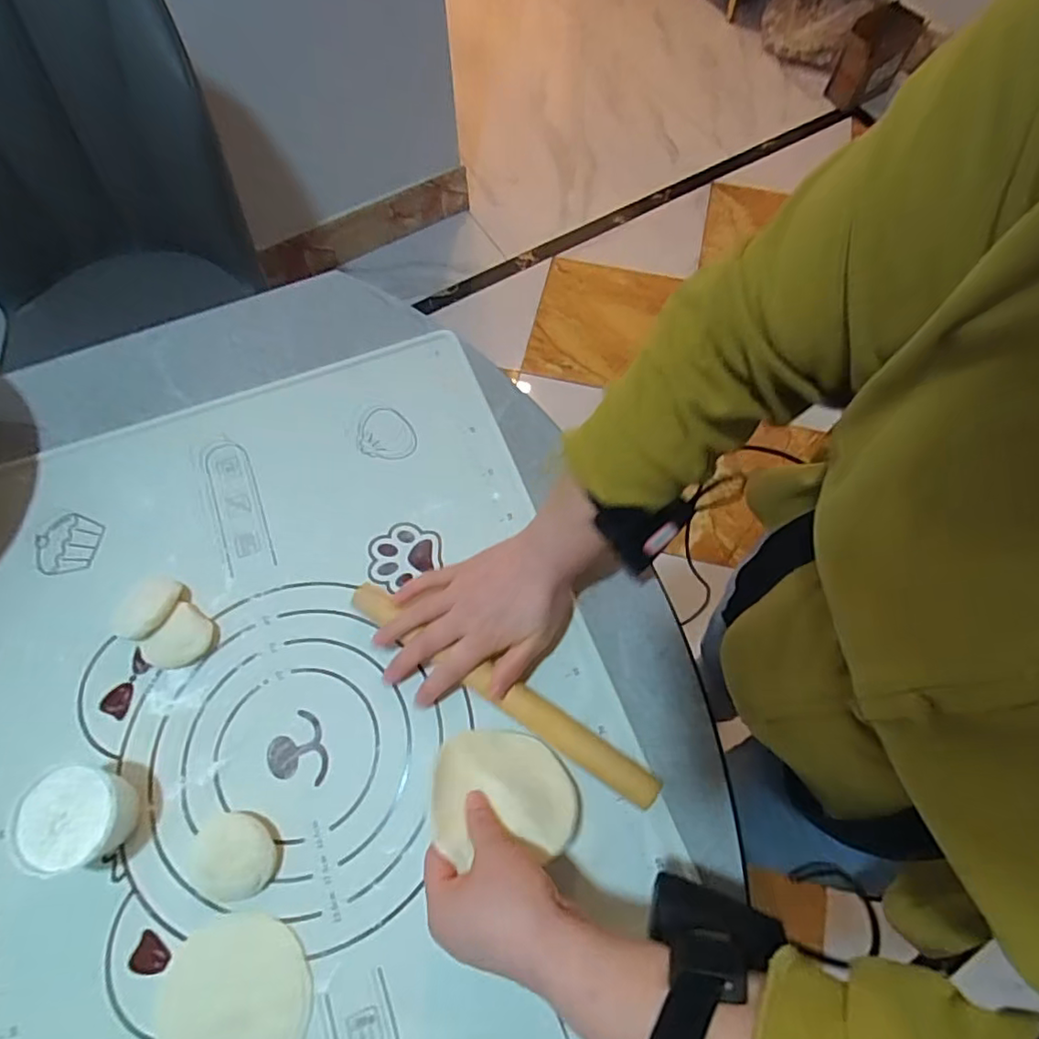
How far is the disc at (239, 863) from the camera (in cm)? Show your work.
Opposite edges: (233, 812), (233, 903)
Actual size: about 6.5 cm
Size in pixels = 903 - 812 = 91 px
Focal length: about 600 px
Depth = focal length * actual size / size in pixels = 600 * 6.5 / 91 = 42.9 cm
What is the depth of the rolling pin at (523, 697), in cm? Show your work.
Opposite edges: (356, 589), (657, 798)
Actual size: about 29.1 cm
Size in pixels = sqrt((657 - 356)^2 + (798 - 589)^2) = 366 px
Depth = focal length * actual size / size in pixels = 600 * 29.1 / 366 = 47.7 cm
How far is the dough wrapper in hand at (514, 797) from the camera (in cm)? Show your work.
Opposite edges: (431, 801), (580, 801)
Actual size: about 10.6 cm
Size in pixels = 580 - 431 = 149 px
Depth = focal length * actual size / size in pixels = 600 * 10.6 / 149 = 42.7 cm
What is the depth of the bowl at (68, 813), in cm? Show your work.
Opposite edges: (13, 821), (138, 821)
Actual size: about 8.9 cm
Size in pixels = 138 - 13 = 125 px
Depth = focal length * actual size / size in pixels = 600 * 8.9 / 125 = 42.7 cm
